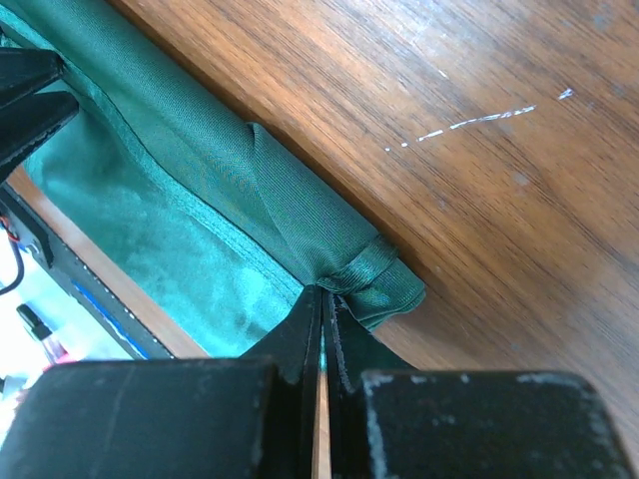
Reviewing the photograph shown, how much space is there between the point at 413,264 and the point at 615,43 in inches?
2.88

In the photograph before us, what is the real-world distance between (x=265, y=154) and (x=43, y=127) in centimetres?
11.9

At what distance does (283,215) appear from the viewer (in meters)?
0.129

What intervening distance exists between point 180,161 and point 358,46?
93 millimetres

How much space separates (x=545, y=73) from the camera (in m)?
0.076

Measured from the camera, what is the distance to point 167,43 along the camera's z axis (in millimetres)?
134

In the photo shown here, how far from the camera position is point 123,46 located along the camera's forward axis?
13.8 centimetres

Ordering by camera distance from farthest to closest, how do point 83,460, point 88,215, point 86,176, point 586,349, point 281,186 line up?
point 88,215, point 86,176, point 281,186, point 586,349, point 83,460

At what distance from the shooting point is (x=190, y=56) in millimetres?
131

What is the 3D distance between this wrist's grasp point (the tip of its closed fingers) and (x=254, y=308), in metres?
0.050

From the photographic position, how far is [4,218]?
41.2 cm

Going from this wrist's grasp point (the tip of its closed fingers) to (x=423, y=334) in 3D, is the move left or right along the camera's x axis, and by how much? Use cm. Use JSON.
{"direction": "right", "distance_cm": 3.5}

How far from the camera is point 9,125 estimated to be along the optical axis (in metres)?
0.164

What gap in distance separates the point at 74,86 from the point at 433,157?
6.76 inches

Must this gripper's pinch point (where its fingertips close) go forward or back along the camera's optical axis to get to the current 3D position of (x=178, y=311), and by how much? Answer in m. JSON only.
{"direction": "forward", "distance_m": 0.081}

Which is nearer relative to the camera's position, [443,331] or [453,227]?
[453,227]

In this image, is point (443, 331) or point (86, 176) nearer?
point (443, 331)

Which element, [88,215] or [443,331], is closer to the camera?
[443,331]

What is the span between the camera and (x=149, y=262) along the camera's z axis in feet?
0.742

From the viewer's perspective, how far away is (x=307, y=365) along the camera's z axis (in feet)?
0.250

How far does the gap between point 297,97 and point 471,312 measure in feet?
0.272

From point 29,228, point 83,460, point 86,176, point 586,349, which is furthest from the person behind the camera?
point 29,228

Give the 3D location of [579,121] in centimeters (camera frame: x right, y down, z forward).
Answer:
(5.0, -2.5, 7.7)

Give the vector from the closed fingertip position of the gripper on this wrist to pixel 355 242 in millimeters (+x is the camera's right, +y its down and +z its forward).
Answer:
(10, -19, -29)

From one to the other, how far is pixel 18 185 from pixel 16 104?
9.39 inches

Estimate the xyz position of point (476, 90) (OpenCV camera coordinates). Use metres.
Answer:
(0.032, -0.034, 0.084)

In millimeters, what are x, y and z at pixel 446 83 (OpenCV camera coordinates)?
(27, -36, 87)
